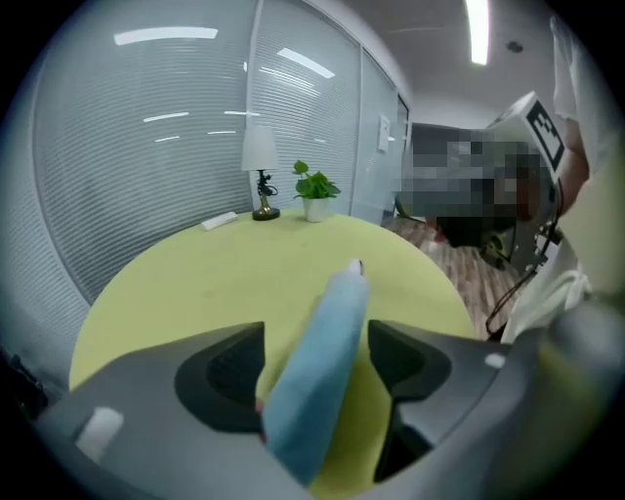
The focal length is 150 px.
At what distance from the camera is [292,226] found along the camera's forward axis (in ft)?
1.826

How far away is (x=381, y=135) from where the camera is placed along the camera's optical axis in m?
1.513

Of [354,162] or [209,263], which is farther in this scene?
[354,162]

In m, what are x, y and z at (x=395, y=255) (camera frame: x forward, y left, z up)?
(0.381, -0.225, -0.017)

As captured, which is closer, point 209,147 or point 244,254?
point 244,254

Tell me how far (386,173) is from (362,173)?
800mm

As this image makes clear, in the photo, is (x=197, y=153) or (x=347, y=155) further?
(x=347, y=155)

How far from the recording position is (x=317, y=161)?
40.34 inches

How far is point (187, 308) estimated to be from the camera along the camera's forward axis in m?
0.213

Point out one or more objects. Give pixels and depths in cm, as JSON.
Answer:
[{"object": "blue umbrella", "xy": [336, 313], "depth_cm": 16.1}]

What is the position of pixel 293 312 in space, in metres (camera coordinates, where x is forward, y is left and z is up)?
(0.226, 0.036, -0.104)

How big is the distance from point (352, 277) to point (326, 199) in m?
0.432

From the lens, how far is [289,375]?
10.8 cm

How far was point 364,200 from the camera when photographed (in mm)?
1794

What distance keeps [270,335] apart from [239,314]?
6.7cm

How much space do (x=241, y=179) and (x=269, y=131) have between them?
0.337 m

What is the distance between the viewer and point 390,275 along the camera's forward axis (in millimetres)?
310

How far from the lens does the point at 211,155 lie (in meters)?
0.551
